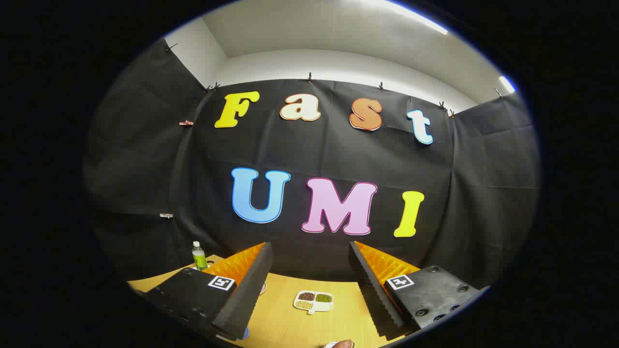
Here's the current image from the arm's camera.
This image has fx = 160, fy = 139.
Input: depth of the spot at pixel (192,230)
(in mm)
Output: 795mm
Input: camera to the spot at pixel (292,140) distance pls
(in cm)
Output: 78.4cm
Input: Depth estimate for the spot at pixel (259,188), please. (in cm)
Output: 77.8cm
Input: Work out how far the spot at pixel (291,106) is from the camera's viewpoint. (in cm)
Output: 80.3cm
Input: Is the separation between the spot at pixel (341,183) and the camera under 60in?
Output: yep
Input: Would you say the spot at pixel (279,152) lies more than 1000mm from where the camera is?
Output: nope
